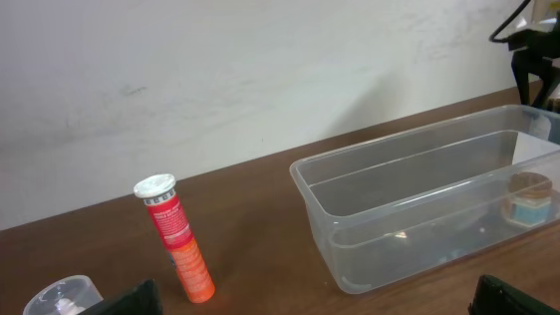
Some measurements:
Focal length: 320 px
For someone behind the camera facing the same way, is the small jar at (528,202) on their right-hand side?
Yes.
If you covered the half of the photo that does show the small jar at (528,202), which half would stay visible, left or right?
Left.
